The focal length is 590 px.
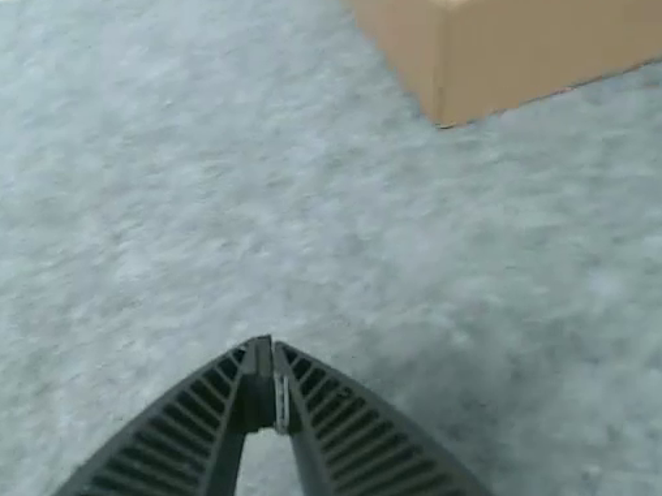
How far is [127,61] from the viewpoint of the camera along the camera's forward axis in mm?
340

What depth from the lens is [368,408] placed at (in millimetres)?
102

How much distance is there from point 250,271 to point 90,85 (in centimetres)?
16.9

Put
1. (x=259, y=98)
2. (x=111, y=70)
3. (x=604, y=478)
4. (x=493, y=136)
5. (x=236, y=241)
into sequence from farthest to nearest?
(x=111, y=70), (x=259, y=98), (x=493, y=136), (x=236, y=241), (x=604, y=478)

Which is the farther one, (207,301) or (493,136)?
(493,136)

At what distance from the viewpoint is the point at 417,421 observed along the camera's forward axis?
7.85 inches

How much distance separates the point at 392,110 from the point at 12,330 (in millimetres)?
199

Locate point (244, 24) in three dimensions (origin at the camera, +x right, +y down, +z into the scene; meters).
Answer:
(-0.052, -0.135, 0.354)

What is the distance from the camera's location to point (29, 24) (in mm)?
376

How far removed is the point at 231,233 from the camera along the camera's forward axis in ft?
0.838

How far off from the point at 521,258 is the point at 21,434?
19.9 centimetres

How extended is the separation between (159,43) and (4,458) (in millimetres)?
245

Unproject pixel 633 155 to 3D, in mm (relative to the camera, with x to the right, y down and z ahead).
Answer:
(132, -40, 263)

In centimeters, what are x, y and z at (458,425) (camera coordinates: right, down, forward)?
(4.2, 5.9, 19.8)

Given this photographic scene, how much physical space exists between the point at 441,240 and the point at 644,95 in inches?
5.14

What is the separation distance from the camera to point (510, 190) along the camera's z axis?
25.7 centimetres

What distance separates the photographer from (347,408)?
0.343 feet

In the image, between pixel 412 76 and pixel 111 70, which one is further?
pixel 111 70

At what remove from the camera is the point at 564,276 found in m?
0.229

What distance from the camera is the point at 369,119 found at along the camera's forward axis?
293mm

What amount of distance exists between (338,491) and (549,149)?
22.3 centimetres

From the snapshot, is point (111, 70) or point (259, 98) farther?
point (111, 70)

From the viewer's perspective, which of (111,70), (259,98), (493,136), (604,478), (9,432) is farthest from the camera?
(111,70)
